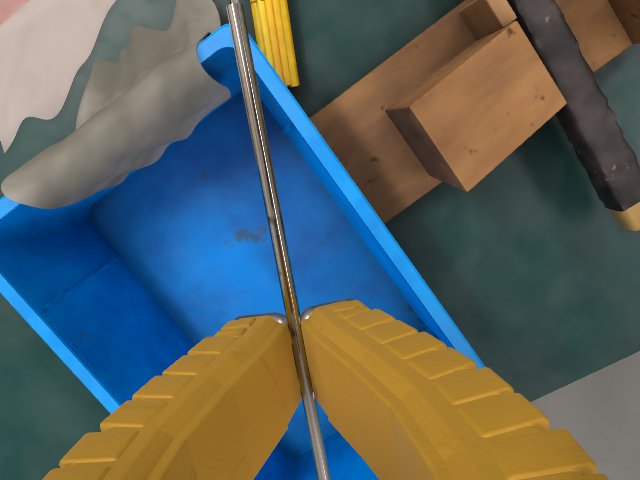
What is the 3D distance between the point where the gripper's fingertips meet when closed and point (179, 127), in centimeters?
13.0

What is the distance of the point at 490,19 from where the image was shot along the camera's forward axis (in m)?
0.257

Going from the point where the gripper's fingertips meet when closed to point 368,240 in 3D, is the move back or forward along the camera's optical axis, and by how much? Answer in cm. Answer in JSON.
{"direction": "forward", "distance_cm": 12.2}

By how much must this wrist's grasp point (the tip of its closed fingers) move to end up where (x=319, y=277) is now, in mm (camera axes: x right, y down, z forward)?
(5, -11, 169)

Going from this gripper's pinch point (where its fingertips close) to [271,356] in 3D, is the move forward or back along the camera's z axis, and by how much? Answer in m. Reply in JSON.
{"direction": "back", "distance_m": 0.023}

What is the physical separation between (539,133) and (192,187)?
0.211m

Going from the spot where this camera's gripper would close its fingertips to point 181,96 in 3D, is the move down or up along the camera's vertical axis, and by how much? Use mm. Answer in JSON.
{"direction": "up", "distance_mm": 94}

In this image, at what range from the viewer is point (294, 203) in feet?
1.061

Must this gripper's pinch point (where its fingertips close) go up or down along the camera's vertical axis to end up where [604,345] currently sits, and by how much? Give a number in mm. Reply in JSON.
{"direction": "down", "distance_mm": 35}

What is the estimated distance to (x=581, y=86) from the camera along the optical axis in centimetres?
27.7

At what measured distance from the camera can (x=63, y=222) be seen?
0.965 feet

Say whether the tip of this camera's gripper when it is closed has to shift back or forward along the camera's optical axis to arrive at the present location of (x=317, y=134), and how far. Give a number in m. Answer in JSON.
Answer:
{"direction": "forward", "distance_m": 0.061}

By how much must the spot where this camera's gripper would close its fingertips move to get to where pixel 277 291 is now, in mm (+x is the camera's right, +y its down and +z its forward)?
(-21, -2, 170)

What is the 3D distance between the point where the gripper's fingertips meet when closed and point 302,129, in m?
0.101

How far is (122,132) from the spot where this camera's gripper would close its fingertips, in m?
0.124

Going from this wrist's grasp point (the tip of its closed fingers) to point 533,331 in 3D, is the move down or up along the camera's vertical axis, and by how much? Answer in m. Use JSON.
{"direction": "down", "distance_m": 0.025}

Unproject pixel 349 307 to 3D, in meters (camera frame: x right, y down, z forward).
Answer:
(0.008, 0.019, 0.153)

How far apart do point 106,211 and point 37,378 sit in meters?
0.123

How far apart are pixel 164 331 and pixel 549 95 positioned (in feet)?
0.800

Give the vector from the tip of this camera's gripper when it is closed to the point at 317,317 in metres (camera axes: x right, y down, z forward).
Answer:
(0.005, -0.013, -0.013)
